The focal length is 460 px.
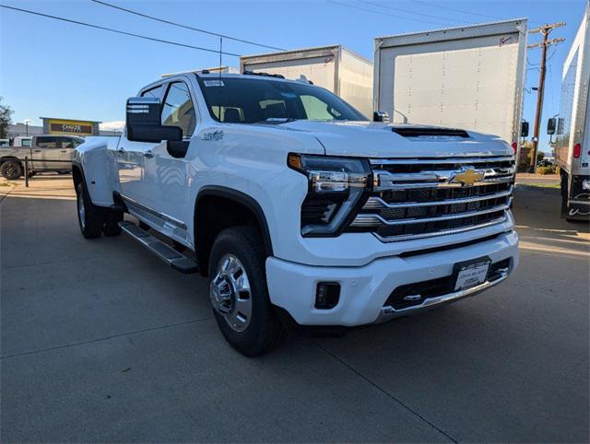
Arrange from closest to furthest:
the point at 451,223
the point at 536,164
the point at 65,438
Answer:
the point at 65,438 < the point at 451,223 < the point at 536,164

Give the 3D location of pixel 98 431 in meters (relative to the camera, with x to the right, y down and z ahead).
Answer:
(-1.02, 1.08, 2.40)

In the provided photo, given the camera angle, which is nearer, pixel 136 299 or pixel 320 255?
pixel 320 255

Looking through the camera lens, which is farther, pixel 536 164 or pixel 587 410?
pixel 536 164

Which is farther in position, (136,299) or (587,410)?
(136,299)

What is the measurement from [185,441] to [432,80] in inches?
319

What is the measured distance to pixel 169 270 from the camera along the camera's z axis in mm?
5309

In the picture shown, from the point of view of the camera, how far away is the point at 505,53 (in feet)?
26.1

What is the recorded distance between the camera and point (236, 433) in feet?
7.86

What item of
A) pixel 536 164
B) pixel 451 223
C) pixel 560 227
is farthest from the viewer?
pixel 536 164

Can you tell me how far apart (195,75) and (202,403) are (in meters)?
2.74

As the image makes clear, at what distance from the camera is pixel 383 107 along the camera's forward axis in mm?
9414

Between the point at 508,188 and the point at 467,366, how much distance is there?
1315mm

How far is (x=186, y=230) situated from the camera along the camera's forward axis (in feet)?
12.4

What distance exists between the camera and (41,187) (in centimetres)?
1568

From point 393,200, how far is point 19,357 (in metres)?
2.70

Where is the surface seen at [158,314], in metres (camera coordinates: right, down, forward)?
(-1.17, 0.79, 3.96)

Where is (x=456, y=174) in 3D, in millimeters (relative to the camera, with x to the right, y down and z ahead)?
(959, -282, 2756)

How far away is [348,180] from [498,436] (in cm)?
152

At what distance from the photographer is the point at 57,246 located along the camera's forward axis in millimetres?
6492

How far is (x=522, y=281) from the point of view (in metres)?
4.97

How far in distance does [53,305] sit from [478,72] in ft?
25.1

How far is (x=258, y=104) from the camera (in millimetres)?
3908
